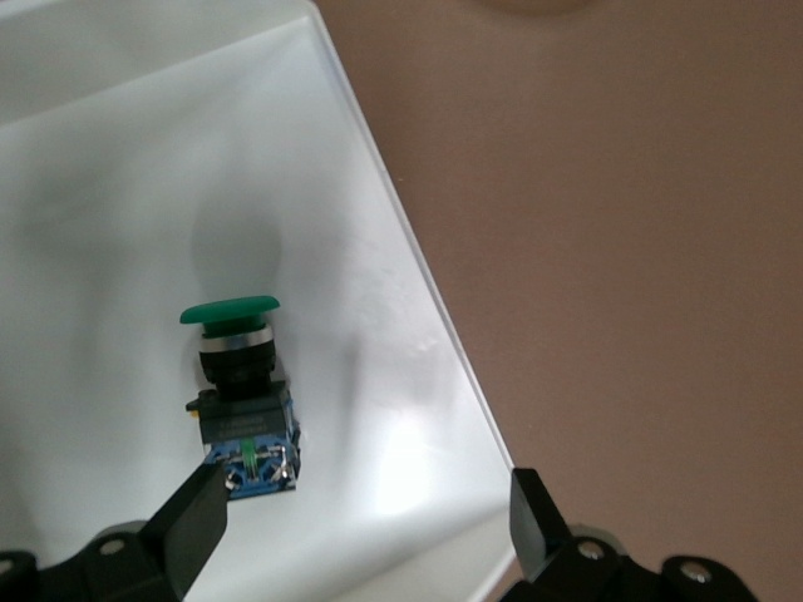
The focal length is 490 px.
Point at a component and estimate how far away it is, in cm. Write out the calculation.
Position in the image: (249, 425)
Opposite edges: (224, 301), (254, 495)
Size in the image = √((254 - 224)² + (495 - 301)²) = 196 px
Real size ≈ 7.9 cm
Depth = focal length × real size / size in the image = 490 × 7.9 / 196 = 19.8 cm
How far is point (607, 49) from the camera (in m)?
0.30
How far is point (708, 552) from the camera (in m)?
0.33
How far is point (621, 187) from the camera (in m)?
0.31
